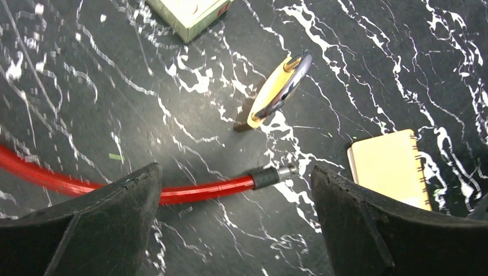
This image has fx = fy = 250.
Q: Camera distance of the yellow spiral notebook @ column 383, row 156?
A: roughly 264mm
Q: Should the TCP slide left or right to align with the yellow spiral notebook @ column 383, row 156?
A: right
